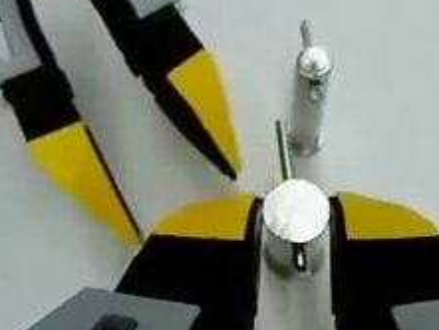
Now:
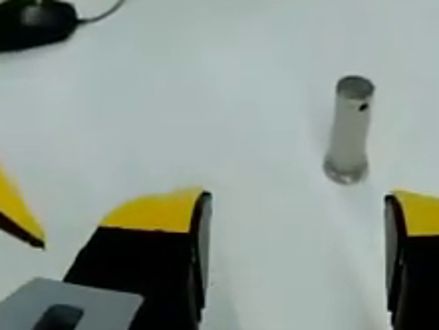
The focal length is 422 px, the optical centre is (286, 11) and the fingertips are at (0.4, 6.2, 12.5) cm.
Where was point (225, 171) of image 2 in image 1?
out of view
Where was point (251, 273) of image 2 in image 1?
[341, 54]
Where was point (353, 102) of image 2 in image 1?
out of view
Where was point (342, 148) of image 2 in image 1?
out of view
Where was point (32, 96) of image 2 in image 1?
out of view
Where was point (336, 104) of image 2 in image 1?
out of view
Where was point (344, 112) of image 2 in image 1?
out of view
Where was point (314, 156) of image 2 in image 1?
out of view
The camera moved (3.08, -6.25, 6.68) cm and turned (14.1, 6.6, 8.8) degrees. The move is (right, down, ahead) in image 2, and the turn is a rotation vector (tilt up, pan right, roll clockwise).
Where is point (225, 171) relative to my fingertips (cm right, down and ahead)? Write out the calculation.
In image 1: out of view, so can't triangulate
Depth by eye ≈ 23.5 cm
Right of the camera ≈ -3.6 cm
Down from the camera ≈ 9.5 cm
Offset = (right, down, depth) − fingertips = (-3.6, 9.5, 23.5) − (0.4, 6.2, 12.5) = (-4.0, 3.3, 11.0) cm
Between the fingers? no
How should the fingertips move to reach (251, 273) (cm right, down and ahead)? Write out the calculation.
In image 1: (341, 54)
Lens distortion: too large to triangulate
Depth by eye ≈ 17.8 cm
Right of the camera ≈ -1.7 cm
Down from the camera ≈ 12.9 cm
Offset = (right, down, depth) − fingertips = (-1.7, 12.9, 17.8) − (0.4, 6.2, 12.5) = (-2.1, 6.7, 5.3) cm
Between the fingers? no
